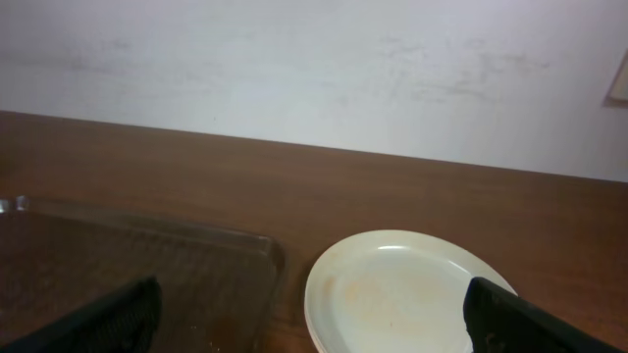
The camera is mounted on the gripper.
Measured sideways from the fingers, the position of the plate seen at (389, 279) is 78 millimetres right.
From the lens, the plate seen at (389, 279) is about 324 millimetres away.
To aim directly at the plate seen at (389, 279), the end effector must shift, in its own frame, down.
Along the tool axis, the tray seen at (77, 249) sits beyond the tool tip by 215 millimetres.
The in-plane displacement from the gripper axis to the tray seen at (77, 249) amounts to 266 millimetres left and 153 millimetres down.
